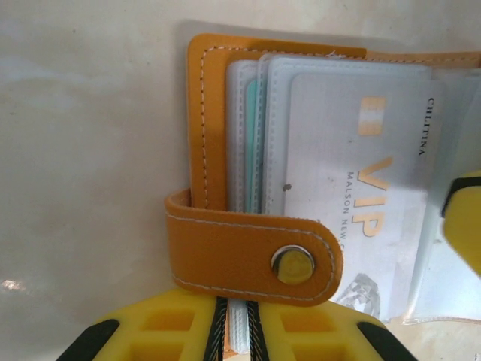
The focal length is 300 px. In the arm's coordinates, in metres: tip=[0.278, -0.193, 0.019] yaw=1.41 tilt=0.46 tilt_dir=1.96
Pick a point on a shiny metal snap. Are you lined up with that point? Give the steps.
Shiny metal snap: at (293, 265)
Spot straight below the gripper: (238, 291)
Gap right in the picture ≈ 0.002 m
Gap up in the picture ≈ 0.022 m
Picture right, in the arm's axes = (cos(yaw), sin(yaw)) = (cos(1.41), sin(1.41)) = (0.160, 0.987)
Picture up, in the arm's axes = (-sin(yaw), cos(yaw)) = (-0.987, 0.160)
Move = gap right × picture right + gap up × picture up = 0.002 × (0.160, 0.987) + 0.022 × (-0.987, 0.160) = (-0.021, 0.005) m
Target = tip + move = (0.278, -0.193) + (-0.021, 0.005) = (0.257, -0.188) m
Distance to move = √((-0.021)² + 0.005²) = 0.022 m
Lined up (within 0.02 m)? 0.022 ≥ 0.02, so no
